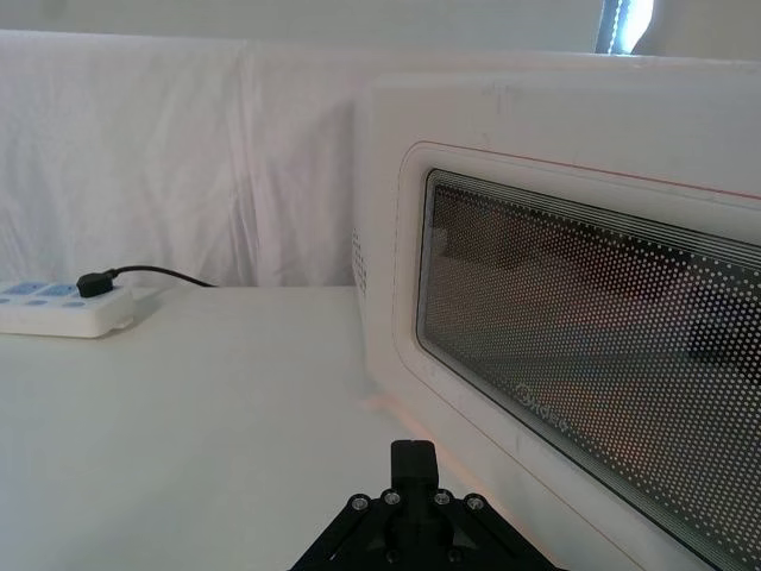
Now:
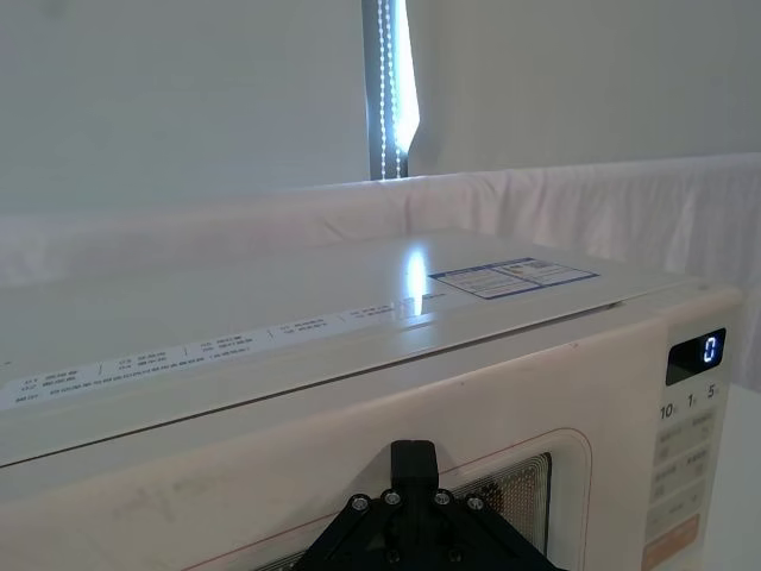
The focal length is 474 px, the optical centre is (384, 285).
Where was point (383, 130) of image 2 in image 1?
[614, 27]
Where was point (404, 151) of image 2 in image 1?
[629, 49]
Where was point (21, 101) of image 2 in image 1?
out of view
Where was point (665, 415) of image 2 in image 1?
out of view
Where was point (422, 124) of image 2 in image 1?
[653, 24]
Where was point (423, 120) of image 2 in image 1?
[655, 20]
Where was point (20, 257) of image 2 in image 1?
[374, 70]
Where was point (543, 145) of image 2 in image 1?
out of view
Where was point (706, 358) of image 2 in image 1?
out of view
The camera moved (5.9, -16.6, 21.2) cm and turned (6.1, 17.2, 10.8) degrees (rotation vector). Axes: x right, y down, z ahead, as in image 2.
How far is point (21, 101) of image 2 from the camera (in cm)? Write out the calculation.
In image 1: out of view, so can't triangulate
Depth ≈ 56.1 cm
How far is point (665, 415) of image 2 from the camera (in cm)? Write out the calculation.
In image 1: out of view, so can't triangulate
Depth ≈ 25.9 cm
